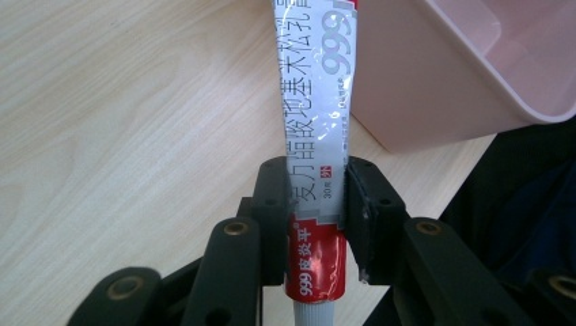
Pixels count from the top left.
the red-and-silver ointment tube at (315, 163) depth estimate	9 cm
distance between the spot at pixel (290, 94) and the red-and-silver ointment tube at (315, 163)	2 cm
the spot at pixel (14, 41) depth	20 cm
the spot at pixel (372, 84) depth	20 cm
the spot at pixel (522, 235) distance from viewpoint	33 cm
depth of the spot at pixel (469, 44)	13 cm
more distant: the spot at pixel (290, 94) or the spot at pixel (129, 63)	the spot at pixel (129, 63)
